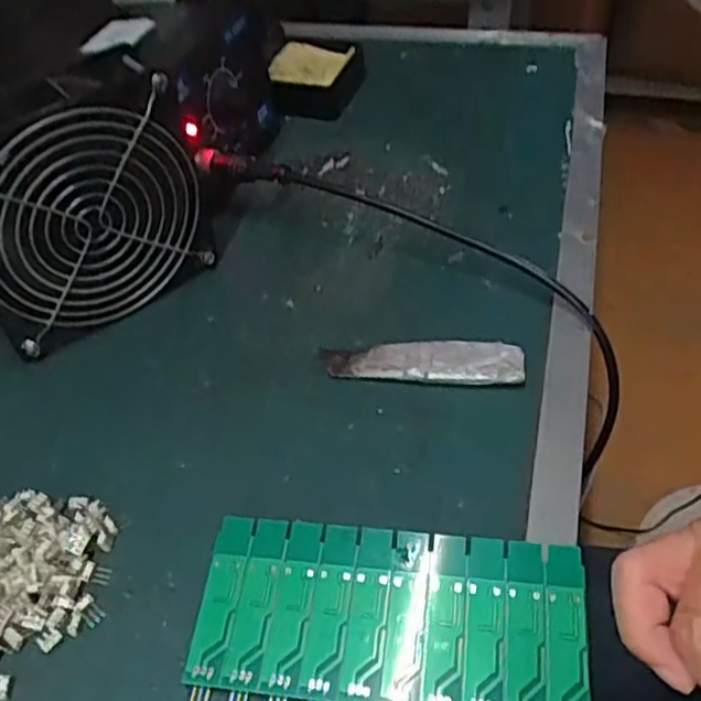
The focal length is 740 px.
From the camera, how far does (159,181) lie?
1.204ft

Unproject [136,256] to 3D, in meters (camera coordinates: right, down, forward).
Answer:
(-0.110, -0.048, 0.378)

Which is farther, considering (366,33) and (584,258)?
(366,33)

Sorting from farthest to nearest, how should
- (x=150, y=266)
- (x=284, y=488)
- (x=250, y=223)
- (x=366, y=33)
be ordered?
(x=366, y=33) > (x=250, y=223) > (x=150, y=266) > (x=284, y=488)

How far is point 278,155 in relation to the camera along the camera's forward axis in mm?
501

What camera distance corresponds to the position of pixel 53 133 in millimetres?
321

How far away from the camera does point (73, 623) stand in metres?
0.281

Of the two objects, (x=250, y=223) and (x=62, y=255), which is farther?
(x=250, y=223)

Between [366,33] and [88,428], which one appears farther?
[366,33]

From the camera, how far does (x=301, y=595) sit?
27.5cm

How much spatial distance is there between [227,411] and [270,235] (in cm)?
13.5

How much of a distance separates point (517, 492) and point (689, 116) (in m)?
1.703

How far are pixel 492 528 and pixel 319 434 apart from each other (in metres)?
0.087

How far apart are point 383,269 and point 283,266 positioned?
0.056m

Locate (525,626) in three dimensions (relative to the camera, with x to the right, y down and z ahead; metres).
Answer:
(0.062, 0.097, 0.260)

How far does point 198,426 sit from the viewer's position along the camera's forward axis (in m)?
0.345

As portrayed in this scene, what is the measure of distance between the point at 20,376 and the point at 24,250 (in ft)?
0.226

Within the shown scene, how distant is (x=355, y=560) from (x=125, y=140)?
0.712 feet

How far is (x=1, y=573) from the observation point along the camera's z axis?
0.944 ft

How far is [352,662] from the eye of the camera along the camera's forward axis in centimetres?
25.9

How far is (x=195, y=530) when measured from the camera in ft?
1.006

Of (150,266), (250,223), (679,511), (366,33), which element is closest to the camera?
(150,266)

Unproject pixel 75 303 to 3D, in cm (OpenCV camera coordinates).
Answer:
(-13.9, -2.4, 37.3)
